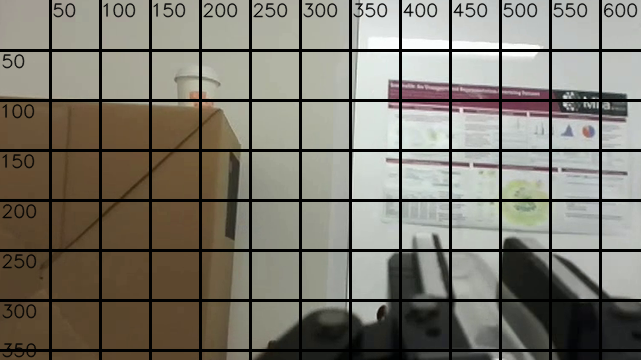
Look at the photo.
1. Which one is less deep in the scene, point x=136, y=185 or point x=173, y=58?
Comparing how far point x=136, y=185 and point x=173, y=58 are from the camera, the nearer is point x=136, y=185.
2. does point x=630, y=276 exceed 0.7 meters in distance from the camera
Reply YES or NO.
YES
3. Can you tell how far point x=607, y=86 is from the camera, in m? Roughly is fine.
Looking through the camera, point x=607, y=86 is about 1.4 meters away.
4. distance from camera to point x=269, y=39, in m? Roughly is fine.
Point x=269, y=39 has a depth from the camera of 1.3 meters.
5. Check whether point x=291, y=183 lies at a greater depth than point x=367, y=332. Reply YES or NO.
YES
